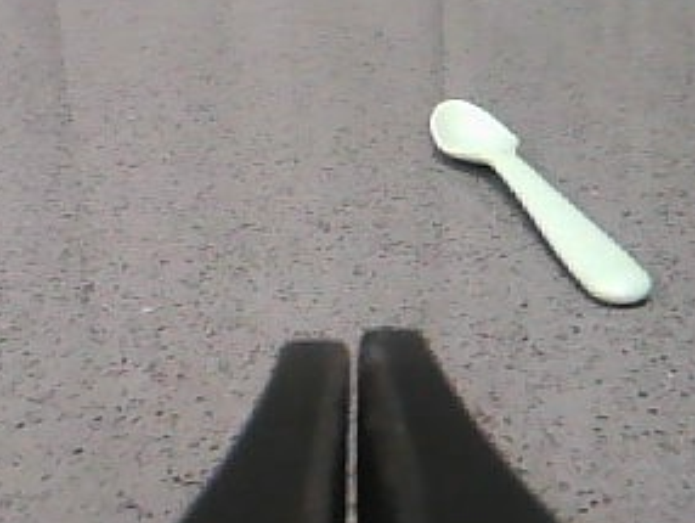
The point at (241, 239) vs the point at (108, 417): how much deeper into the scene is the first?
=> approx. 9.3 centimetres
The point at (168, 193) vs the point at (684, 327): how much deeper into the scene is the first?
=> approx. 9.2 centimetres
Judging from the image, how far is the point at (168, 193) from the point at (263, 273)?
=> approx. 7.8 centimetres
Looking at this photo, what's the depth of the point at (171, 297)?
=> approx. 39.6 centimetres
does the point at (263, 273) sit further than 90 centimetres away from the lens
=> no
